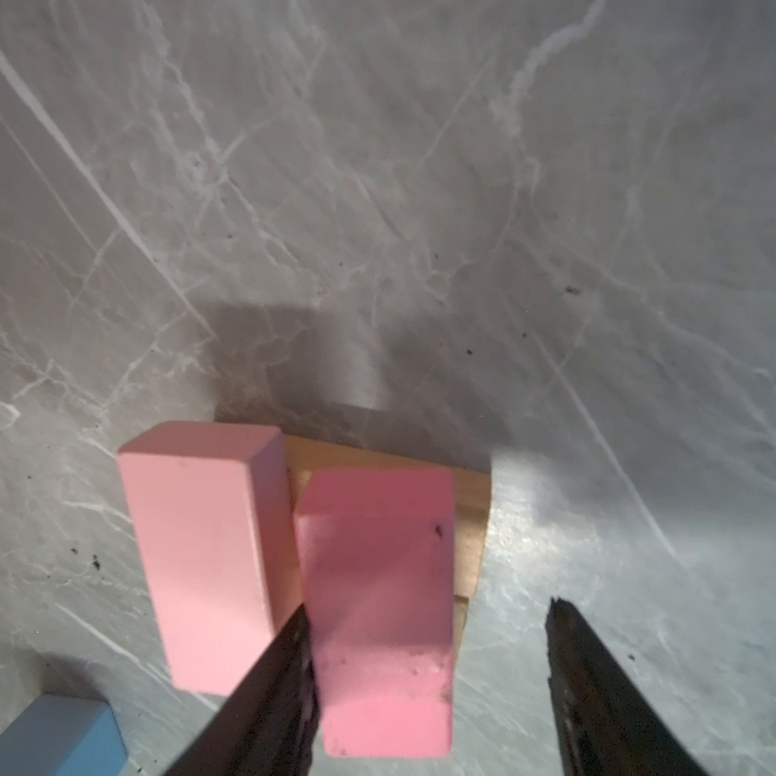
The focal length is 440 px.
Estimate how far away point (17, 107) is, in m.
0.10
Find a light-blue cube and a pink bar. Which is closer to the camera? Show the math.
Light-blue cube: pixel (63, 739), depth: about 14.8 cm
Pink bar: pixel (374, 518), depth: about 7.8 cm
Compare the depths: 7.8 < 14.8
Closer to the camera: pink bar
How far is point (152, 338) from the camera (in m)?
0.11
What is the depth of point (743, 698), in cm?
11.9
